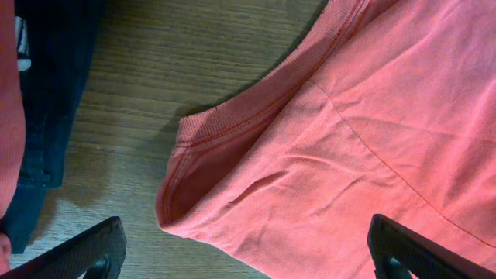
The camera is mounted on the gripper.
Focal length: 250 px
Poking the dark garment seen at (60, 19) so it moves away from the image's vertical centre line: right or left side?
Right.
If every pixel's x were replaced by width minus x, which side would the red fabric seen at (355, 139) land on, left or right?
Left.
